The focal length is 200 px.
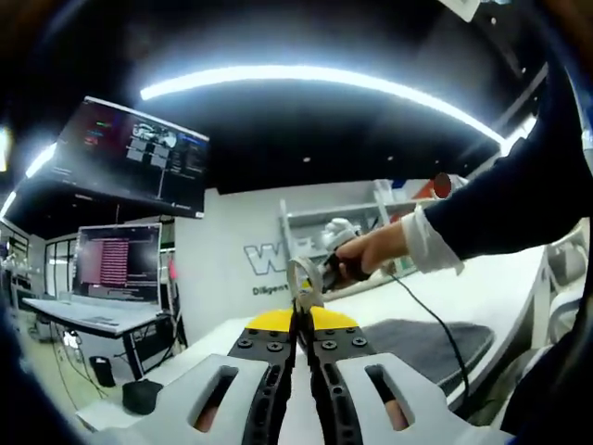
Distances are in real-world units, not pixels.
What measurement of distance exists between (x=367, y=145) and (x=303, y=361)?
10.342ft

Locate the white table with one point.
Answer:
[500, 297]

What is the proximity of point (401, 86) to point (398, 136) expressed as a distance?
1.24 metres

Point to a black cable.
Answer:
[447, 331]

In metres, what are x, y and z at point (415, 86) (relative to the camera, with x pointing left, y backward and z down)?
(-1.628, -1.920, -1.910)

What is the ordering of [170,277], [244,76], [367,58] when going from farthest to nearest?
[170,277] → [367,58] → [244,76]

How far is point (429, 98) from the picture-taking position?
1750 millimetres

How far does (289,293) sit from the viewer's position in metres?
2.81

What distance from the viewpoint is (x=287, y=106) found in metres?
2.02

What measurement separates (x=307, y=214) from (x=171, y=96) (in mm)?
2270

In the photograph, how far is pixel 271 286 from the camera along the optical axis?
279.6 centimetres

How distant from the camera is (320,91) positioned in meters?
1.90

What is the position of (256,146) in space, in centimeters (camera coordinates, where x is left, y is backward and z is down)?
(59.7, -249.9, -103.9)

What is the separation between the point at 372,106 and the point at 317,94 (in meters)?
0.80

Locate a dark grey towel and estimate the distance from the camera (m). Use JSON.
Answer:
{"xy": [422, 336], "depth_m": 0.264}

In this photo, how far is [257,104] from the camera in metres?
1.91

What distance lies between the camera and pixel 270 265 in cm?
290.9

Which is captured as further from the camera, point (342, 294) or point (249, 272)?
point (249, 272)

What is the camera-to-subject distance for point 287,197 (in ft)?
11.12

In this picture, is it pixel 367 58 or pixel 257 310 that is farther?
pixel 257 310
